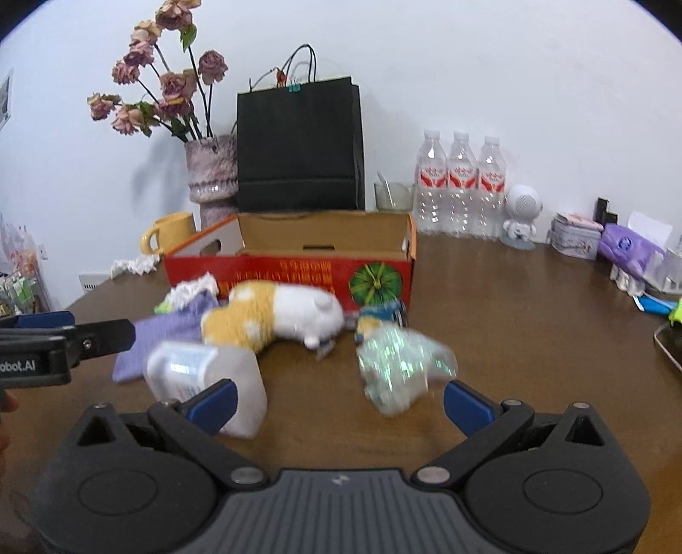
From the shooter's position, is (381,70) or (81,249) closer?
(381,70)

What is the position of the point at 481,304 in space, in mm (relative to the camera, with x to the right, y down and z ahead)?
(179, -3, 381)

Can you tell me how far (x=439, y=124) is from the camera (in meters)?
0.57

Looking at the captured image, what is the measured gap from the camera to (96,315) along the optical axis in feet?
1.31

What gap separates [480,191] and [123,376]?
2.185 ft

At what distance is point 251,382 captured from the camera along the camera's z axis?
0.21m

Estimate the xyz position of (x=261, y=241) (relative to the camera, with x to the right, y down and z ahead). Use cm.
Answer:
(-15.5, -12.6, 59.3)

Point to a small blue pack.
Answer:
(380, 318)

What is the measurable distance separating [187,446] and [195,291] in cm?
31.3

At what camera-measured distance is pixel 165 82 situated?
0.42 metres

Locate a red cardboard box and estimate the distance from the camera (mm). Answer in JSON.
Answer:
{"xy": [290, 273], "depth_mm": 356}

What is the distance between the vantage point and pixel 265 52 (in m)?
0.55

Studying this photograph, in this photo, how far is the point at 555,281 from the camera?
440 mm

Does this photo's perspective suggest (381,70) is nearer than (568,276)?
No

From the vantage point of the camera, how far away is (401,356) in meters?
0.22

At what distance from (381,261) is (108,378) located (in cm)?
32.7

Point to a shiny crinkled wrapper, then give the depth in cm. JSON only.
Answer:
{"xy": [401, 367], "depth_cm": 21.4}

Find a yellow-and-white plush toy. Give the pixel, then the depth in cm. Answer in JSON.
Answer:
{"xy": [273, 318], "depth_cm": 30.0}

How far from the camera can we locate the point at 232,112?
641mm

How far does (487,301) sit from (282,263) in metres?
0.26

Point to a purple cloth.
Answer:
(166, 337)

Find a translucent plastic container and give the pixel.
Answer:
[205,379]

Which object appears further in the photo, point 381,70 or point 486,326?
point 381,70
